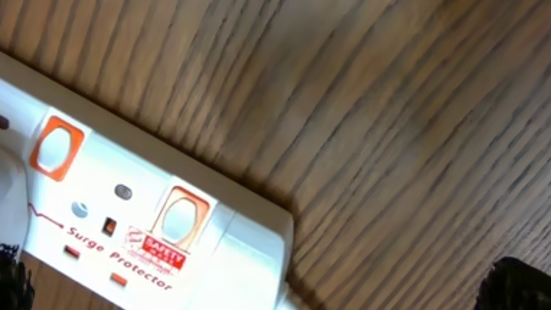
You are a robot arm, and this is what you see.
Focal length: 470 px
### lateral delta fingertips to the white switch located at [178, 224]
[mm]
33 left

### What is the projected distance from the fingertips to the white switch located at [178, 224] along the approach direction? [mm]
68

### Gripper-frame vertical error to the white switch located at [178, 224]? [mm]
40 down

